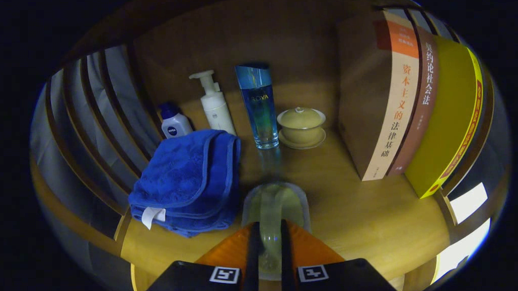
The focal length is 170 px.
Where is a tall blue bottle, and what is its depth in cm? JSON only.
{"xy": [258, 105], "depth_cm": 25.2}
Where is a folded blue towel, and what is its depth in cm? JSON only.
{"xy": [187, 180], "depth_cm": 18.8}
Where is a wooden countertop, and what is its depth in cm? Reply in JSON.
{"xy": [369, 213], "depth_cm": 18.5}
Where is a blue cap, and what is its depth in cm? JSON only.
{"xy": [168, 110], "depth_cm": 28.6}
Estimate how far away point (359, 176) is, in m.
0.236
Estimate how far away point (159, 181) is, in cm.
19.3
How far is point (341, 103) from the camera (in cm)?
29.3
